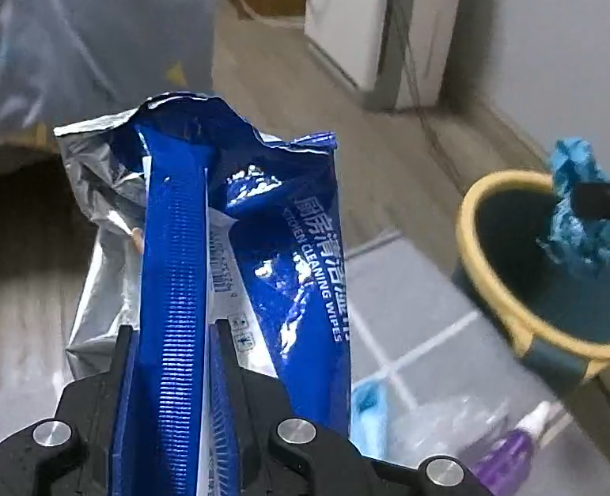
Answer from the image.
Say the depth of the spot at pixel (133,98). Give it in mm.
585
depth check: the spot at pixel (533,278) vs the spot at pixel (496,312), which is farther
spot at pixel (533,278)
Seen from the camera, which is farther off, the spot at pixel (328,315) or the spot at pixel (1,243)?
spot at pixel (1,243)
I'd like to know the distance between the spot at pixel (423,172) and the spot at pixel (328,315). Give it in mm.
898
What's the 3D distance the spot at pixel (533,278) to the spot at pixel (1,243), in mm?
833
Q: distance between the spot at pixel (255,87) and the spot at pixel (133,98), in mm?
617
